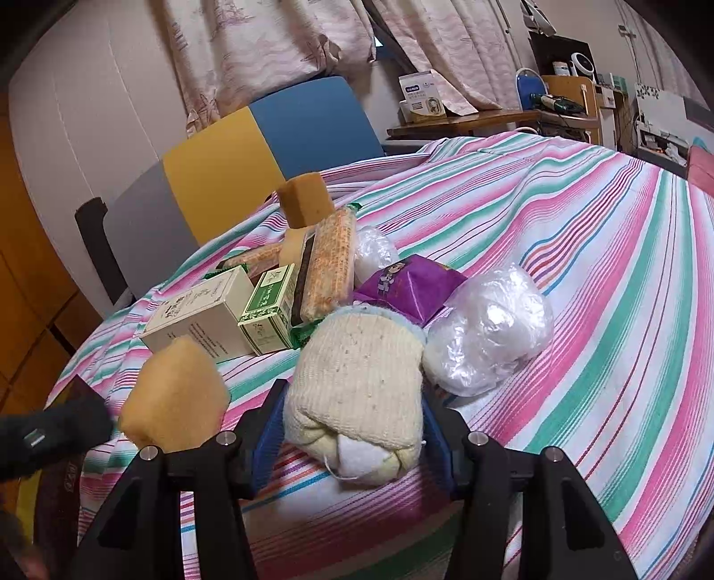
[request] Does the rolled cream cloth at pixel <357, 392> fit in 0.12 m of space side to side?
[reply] yes
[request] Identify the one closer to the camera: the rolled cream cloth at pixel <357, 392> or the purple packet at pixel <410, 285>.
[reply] The rolled cream cloth is closest.
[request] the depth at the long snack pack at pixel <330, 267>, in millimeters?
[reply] The camera is 175 mm from the long snack pack at pixel <330, 267>.
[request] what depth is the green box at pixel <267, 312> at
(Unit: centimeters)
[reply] The green box at pixel <267, 312> sits about 17.3 cm away.
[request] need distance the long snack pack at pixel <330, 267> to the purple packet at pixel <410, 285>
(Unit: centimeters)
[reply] About 5.6 cm apart.
